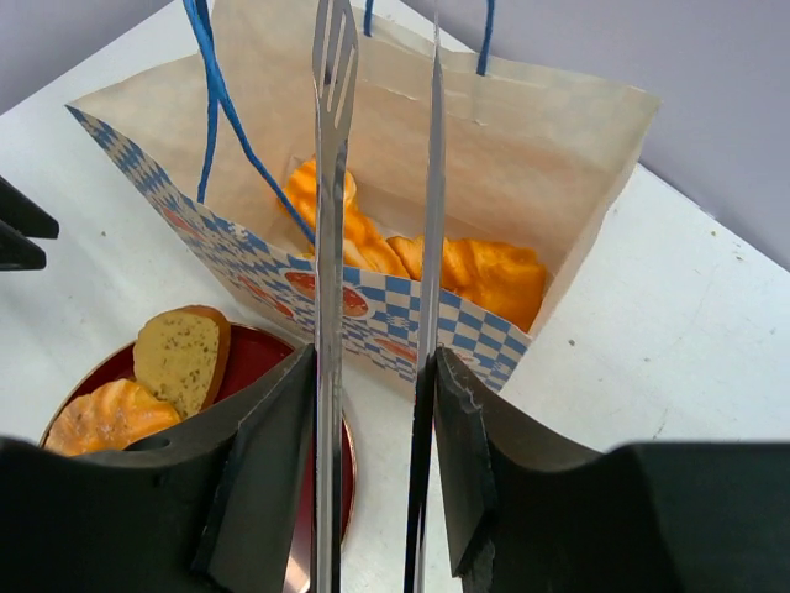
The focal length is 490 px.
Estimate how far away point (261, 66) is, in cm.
33.1
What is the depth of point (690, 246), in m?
0.512
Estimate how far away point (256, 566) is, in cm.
8.5
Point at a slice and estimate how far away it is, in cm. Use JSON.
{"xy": [182, 349], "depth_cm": 45.3}
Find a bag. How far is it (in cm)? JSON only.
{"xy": [544, 141], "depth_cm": 30.0}
